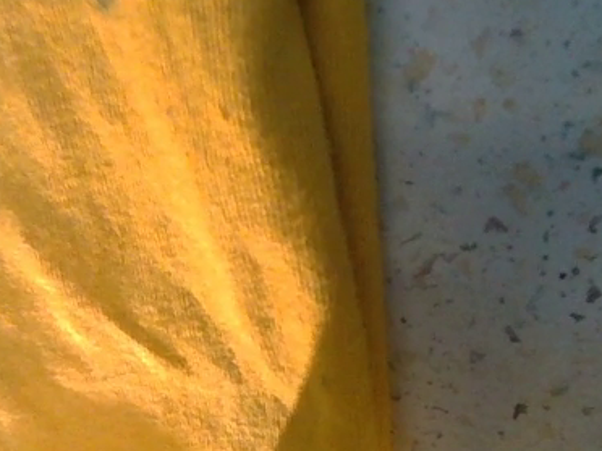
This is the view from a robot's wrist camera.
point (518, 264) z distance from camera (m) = 0.072
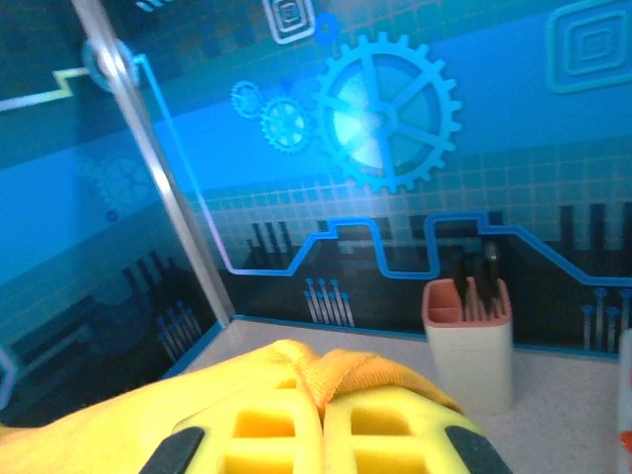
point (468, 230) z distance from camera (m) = 0.735
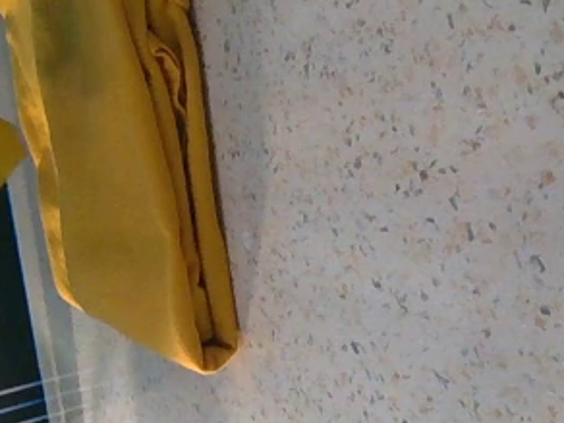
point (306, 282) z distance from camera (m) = 0.254
